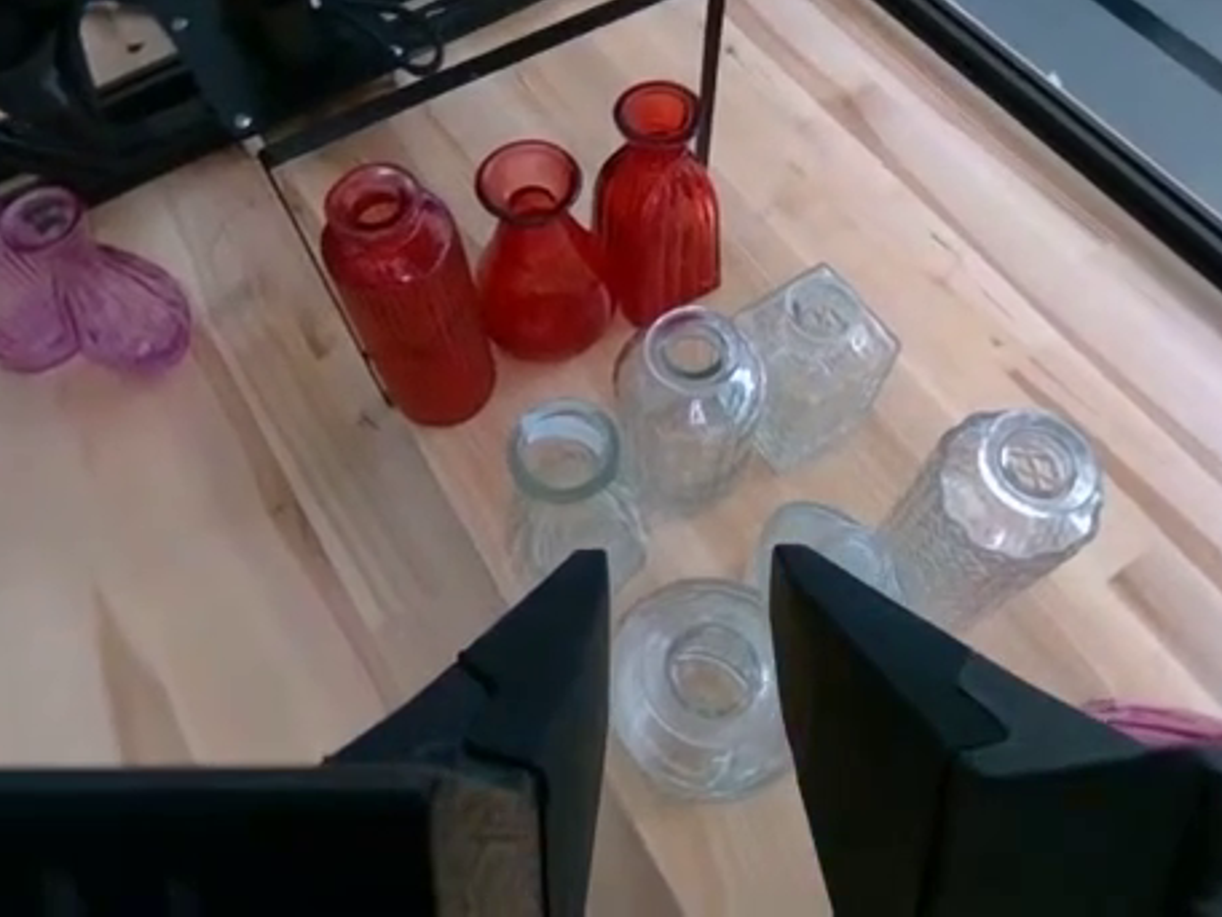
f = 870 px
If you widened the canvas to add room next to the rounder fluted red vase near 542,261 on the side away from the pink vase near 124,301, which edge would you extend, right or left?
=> right
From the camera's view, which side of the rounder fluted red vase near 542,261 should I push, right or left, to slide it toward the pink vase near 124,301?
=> right
